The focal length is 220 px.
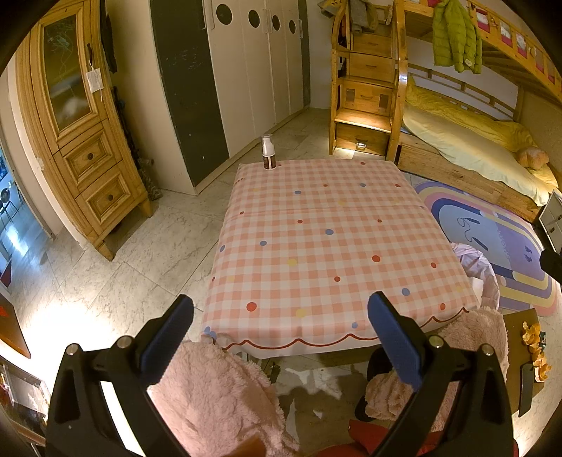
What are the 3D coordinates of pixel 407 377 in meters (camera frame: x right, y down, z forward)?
(0.049, 0.054, 0.060)

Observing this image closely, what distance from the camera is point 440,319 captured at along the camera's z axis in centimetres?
25.8

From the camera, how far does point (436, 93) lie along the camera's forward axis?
160.0 cm

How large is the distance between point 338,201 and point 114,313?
1009mm

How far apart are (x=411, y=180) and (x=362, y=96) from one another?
0.774m

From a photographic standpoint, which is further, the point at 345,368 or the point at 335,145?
the point at 335,145

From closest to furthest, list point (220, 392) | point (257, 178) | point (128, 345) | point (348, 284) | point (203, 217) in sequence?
point (128, 345) < point (220, 392) < point (348, 284) < point (257, 178) < point (203, 217)

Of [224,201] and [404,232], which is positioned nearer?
[404,232]

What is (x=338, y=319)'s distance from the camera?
0.274 metres

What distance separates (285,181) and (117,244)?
3.658 feet

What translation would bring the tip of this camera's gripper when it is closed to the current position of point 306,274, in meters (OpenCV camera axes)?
(0.040, 0.022, 0.199)

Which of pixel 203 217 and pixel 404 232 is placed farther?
pixel 203 217

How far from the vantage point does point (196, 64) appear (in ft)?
2.699

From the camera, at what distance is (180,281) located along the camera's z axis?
839 mm

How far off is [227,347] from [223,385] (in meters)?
0.082

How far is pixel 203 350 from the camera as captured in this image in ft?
0.755

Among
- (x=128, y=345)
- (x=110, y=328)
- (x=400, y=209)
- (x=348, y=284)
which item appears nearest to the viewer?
(x=128, y=345)

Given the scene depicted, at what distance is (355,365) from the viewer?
1.885 feet

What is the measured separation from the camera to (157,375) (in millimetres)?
65

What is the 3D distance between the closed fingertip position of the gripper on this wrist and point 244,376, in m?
0.184

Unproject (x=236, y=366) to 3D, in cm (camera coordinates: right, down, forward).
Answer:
(-5.7, 16.7, 24.1)

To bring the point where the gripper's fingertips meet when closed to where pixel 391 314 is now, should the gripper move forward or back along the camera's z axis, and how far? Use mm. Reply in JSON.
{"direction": "back", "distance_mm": 47}

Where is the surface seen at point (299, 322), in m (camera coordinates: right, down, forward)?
(0.026, 0.115, 0.276)

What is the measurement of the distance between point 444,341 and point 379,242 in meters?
0.323

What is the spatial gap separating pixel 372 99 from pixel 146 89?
1562 millimetres

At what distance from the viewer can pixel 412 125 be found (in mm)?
1051

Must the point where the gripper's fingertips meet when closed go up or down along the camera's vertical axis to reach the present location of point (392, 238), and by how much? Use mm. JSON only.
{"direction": "up", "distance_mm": 33}
